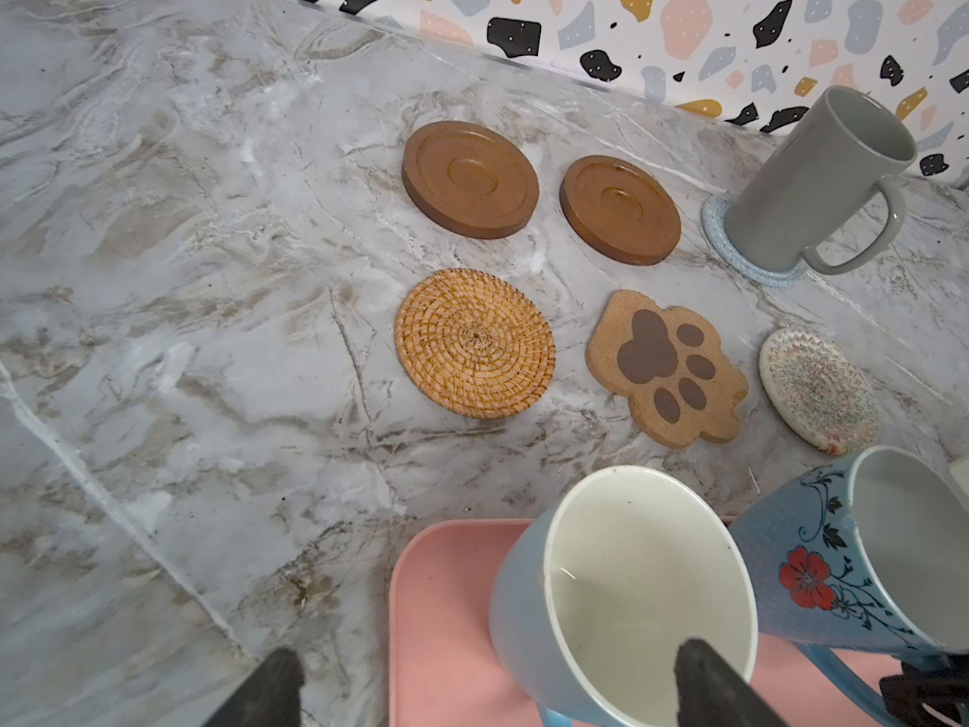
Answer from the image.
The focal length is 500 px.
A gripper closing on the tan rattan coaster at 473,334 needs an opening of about 10.4 cm.
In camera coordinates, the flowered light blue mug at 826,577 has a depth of 21.3 cm.
